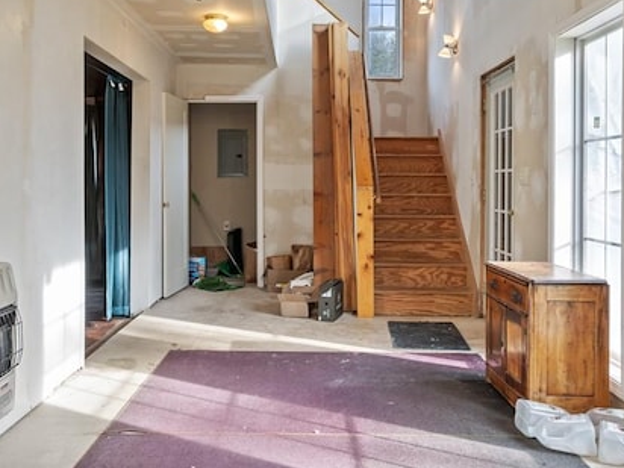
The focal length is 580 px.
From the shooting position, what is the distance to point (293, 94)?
684 centimetres

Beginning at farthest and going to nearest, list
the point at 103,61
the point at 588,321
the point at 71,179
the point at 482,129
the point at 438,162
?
the point at 438,162 > the point at 482,129 > the point at 103,61 > the point at 71,179 > the point at 588,321

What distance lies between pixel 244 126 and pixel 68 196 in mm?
4615

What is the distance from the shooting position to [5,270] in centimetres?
247

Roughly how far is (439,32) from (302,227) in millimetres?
2896

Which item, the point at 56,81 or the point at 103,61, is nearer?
the point at 56,81

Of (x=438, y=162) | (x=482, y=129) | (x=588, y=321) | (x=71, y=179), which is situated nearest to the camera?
(x=588, y=321)

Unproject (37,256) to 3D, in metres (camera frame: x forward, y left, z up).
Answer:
(3.09, 1.49, -0.12)

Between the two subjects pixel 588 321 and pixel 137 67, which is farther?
pixel 137 67

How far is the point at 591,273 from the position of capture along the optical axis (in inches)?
136

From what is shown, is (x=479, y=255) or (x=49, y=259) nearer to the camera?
(x=49, y=259)

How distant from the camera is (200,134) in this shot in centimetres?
789

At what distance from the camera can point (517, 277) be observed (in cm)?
306

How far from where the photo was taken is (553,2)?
359 cm

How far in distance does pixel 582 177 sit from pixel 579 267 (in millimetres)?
537

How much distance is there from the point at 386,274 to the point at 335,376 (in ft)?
6.69

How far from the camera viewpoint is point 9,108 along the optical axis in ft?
9.05

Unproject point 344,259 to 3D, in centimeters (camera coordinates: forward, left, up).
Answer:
(555, -31, -24)

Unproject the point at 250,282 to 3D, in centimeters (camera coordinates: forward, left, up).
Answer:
(719, 77, -60)

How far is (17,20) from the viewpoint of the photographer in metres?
2.81

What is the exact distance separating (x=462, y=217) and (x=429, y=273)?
787 millimetres

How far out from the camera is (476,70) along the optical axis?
5.30 metres

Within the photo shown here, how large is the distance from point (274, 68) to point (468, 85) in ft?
7.69
